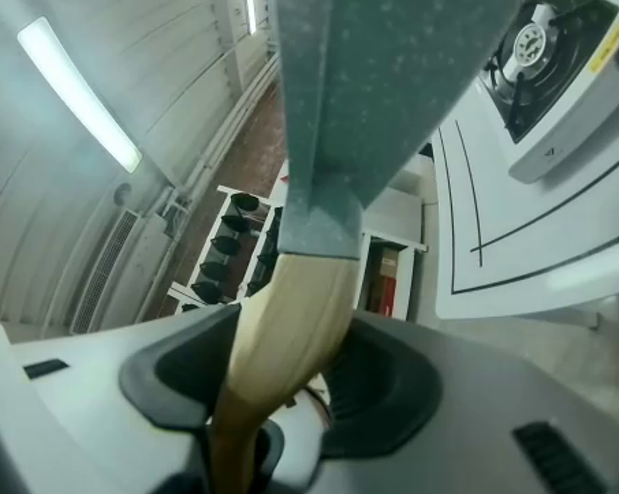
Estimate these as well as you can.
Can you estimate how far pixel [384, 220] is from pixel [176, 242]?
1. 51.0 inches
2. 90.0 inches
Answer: 2
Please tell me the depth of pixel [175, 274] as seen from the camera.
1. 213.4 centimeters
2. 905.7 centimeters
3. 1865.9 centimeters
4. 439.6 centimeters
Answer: 1
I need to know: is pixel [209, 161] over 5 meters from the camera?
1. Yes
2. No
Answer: 2
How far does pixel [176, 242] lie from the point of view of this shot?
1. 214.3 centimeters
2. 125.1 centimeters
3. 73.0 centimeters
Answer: 1
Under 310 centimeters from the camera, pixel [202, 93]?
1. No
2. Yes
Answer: 2
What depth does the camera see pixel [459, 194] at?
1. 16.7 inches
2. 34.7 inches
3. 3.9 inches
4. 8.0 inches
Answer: 1
